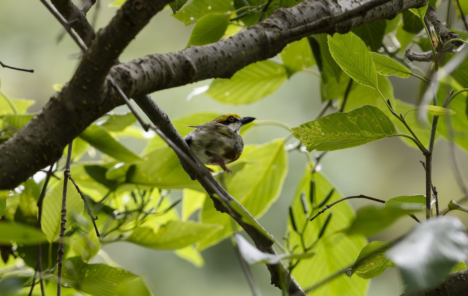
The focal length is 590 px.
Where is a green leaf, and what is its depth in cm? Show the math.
Location: (249, 186)
Opposite edges: (199, 249), (283, 140)
Apparent size = √((283 − 199)² + (249 − 140)²) = 138 px
Real size ≈ 11.2 cm
Distance = focal length × real size ÷ apparent size = 590 × 11.2 ÷ 138 = 47.9 cm
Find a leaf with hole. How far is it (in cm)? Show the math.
Location: (344, 129)
Opposite edges: (295, 137), (391, 123)
Apparent size = √((391 − 295)² + (137 − 123)²) = 97 px
Real size ≈ 5.6 cm
Distance = focal length × real size ÷ apparent size = 590 × 5.6 ÷ 97 = 34.1 cm
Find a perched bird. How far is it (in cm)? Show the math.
Location: (218, 139)
Opposite edges: (194, 153), (254, 119)
Apparent size = √((254 − 194)² + (153 − 119)²) = 69 px
Real size ≈ 5.4 cm
Distance = focal length × real size ÷ apparent size = 590 × 5.4 ÷ 69 = 46.2 cm
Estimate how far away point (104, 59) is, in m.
0.267
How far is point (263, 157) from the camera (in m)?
0.490
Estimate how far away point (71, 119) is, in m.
0.270
